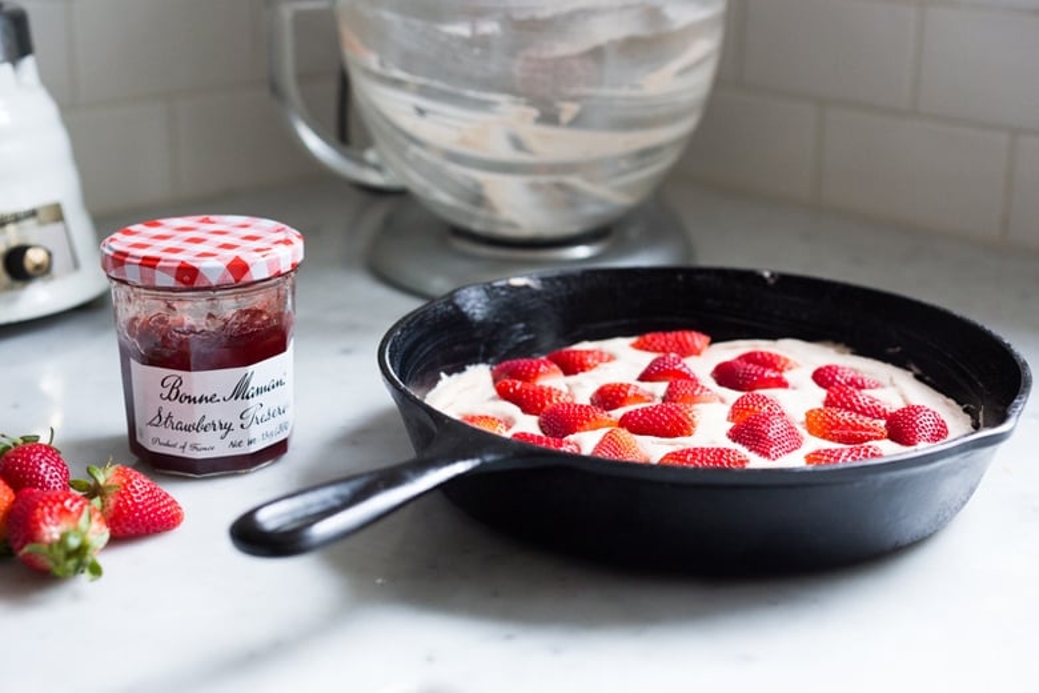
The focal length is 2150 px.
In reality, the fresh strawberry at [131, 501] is 27mm wide.
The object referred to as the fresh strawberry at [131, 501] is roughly 45mm long.
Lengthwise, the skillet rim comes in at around 238mm.
